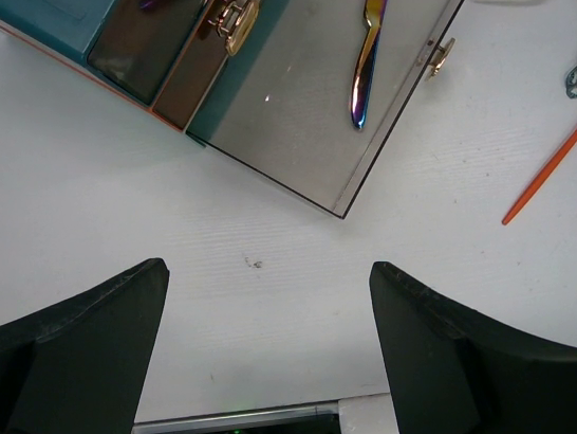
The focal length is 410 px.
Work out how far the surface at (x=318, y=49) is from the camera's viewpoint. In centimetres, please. 39.3
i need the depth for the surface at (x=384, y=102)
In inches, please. 15.4
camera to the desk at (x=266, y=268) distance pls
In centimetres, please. 39.3
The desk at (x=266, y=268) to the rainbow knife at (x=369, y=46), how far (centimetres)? 22.9
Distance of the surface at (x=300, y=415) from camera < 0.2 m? No.
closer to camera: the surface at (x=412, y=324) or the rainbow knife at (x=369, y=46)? surface at (x=412, y=324)
